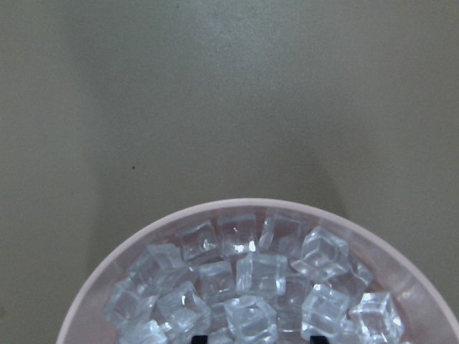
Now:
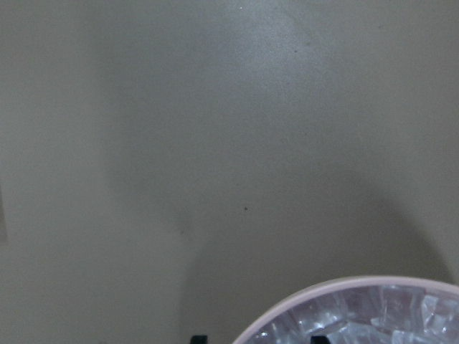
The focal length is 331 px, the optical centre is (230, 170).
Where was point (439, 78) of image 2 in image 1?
[317, 29]
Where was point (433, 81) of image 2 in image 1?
[311, 32]
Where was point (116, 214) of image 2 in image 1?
[6, 180]
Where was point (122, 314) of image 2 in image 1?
[17, 279]
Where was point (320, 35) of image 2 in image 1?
out of view
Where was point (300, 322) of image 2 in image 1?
[159, 267]
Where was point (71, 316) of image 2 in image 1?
out of view
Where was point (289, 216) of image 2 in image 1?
[175, 172]
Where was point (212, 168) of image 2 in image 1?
[99, 129]
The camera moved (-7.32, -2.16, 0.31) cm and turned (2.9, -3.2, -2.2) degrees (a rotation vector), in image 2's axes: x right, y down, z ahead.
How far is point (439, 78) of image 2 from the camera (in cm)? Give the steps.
In image 1: (317, 29)
Lens distortion: small
With the camera's turn undone = (317, 29) rotated by (-2.9, 3.2, 2.2) degrees = (340, 50)
Parallax in x = 340 - 439 = -99 px
Pixels from centre = 340 - 230 = 110 px
Depth = (focal length * move right - pixels from centre * move ahead) / parallax = (331 * (-7.32) - 110 * 0.31) / (-99) = (-2422.92 - 34.1) / (-99) = -2457.02 / (-99) = 24.8 cm
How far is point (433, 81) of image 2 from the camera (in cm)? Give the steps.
In image 1: (311, 32)
Lens distortion: small
With the camera's turn undone = (311, 32) rotated by (-2.9, 3.2, 2.2) degrees = (334, 53)
Parallax in x = 334 - 433 = -99 px
Pixels from centre = 334 - 230 = 104 px
Depth = (focal length * move right - pixels from centre * move ahead) / parallax = (331 * (-7.32) - 104 * 0.31) / (-99) = (-2422.92 - 32.24) / (-99) = -2455.16 / (-99) = 24.8 cm
